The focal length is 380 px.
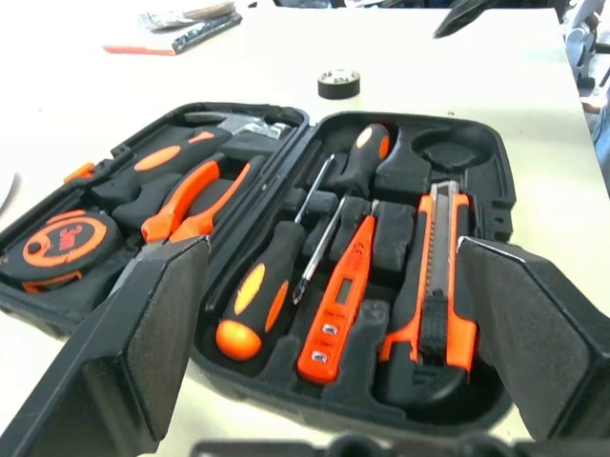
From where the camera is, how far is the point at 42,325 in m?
0.20

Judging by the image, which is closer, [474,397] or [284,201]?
[474,397]

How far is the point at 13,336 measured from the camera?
0.21 m

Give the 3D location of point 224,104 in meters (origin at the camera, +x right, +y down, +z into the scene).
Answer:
(-0.077, -0.121, 0.360)

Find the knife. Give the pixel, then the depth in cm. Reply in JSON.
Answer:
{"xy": [437, 286], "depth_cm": 18.4}

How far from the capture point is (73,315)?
18.4cm

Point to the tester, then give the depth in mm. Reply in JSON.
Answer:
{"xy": [342, 295], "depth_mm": 184}

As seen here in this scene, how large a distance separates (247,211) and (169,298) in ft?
0.53

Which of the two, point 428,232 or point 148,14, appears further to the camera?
point 148,14

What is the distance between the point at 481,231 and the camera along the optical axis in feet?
0.67

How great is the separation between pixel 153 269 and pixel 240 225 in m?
0.15

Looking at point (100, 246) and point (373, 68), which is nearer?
point (100, 246)

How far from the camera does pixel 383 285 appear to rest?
20.5cm

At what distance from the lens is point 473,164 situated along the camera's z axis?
0.27 metres

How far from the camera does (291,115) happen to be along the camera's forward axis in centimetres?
33.3

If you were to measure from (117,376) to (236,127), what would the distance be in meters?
0.30

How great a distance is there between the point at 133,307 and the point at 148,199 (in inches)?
8.31

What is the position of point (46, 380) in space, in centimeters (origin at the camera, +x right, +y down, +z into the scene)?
(-3.9, 2.2, 5.6)

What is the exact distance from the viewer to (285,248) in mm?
211
